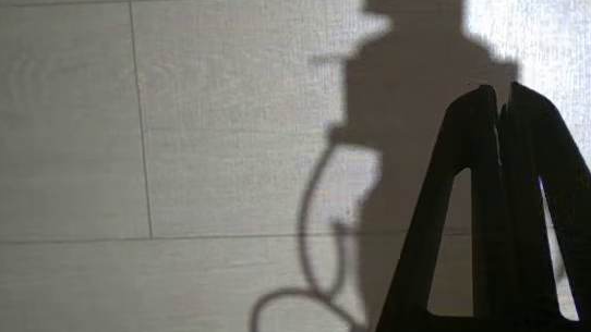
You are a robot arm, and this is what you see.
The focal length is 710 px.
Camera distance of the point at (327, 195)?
~58.5 centimetres
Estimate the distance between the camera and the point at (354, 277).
~59.2 centimetres
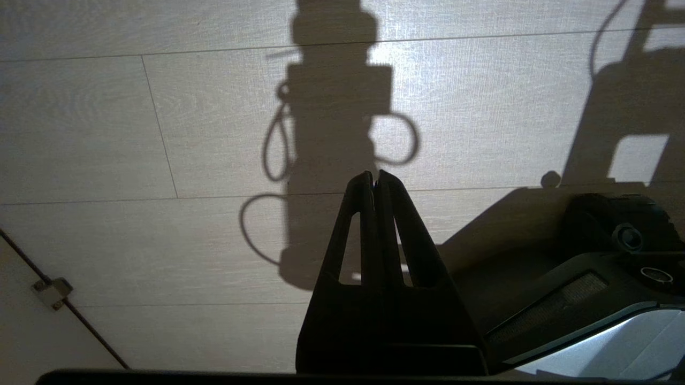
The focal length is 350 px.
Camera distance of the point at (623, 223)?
~33.8 centimetres
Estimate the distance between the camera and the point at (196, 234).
~53.0 centimetres
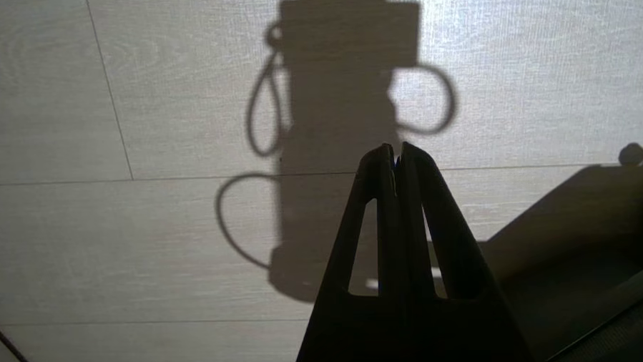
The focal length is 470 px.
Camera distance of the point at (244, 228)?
~53.4 centimetres
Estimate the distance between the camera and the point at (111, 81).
~47.9 centimetres
